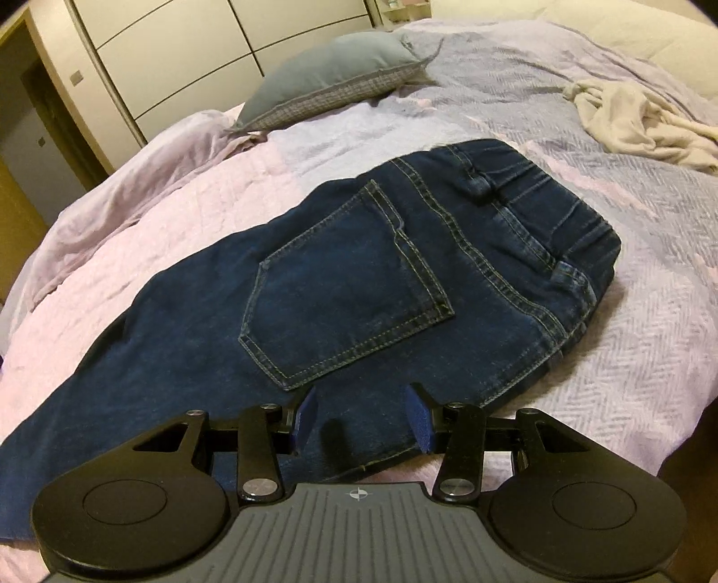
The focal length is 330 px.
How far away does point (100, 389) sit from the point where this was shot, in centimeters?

22 centimeters.

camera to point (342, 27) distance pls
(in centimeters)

154 centimeters.

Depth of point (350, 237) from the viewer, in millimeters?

212 millimeters.

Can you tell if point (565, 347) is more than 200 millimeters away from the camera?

Nope.

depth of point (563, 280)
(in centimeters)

15 centimeters.

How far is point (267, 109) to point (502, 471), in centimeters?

68 centimeters.

